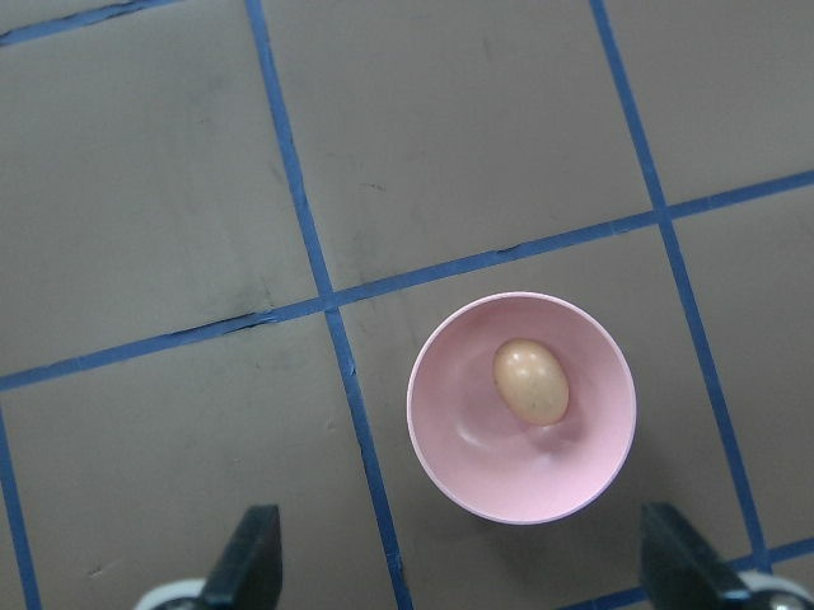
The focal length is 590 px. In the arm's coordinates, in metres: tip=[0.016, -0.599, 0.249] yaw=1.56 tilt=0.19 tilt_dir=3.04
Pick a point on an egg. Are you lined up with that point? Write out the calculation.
Egg: pixel (529, 375)
Spot straight below the gripper: (425, 427)
Error right in the image: about 0.066 m
Error up in the image: about 0.031 m
Image right, in the arm's axes = (cos(yaw), sin(yaw)) = (cos(1.56), sin(1.56)) = (0.011, 1.000)
Image up, in the arm's axes = (-sin(yaw), cos(yaw)) = (-1.000, 0.011)
Move = error right * image right + error up * image up = 0.066 * (0.011, 1.000) + 0.031 * (-1.000, 0.011) = (-0.030, 0.066) m
Target = tip + move = (0.016, -0.599) + (-0.030, 0.066) = (-0.014, -0.533) m
Distance to move = sqrt((-0.030)^2 + 0.066^2) = 0.072 m
Lined up (within 0.02 m)? 0.072 >= 0.02, so no
